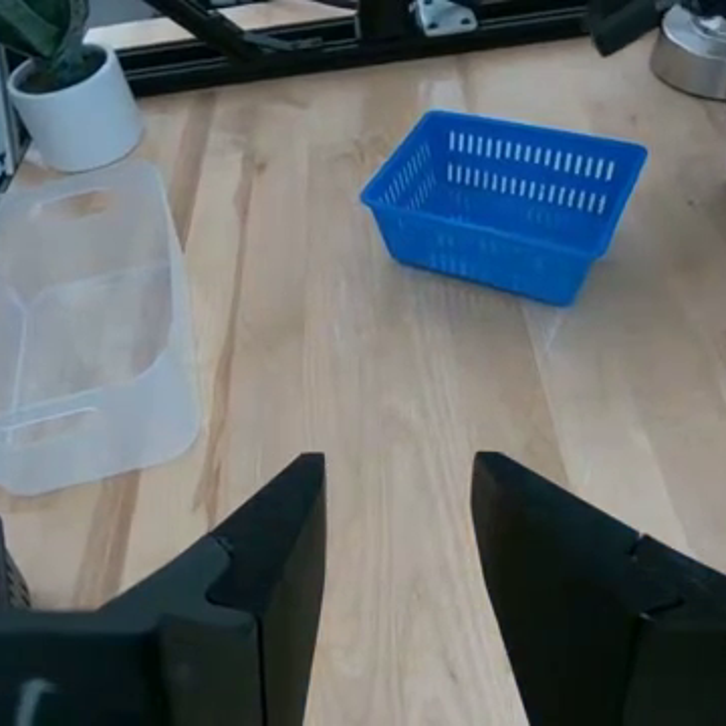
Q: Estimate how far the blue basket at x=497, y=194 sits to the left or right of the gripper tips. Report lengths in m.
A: Right by 0.107 meters
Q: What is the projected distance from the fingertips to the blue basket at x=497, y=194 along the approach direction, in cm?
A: Roughly 39.5 centimeters
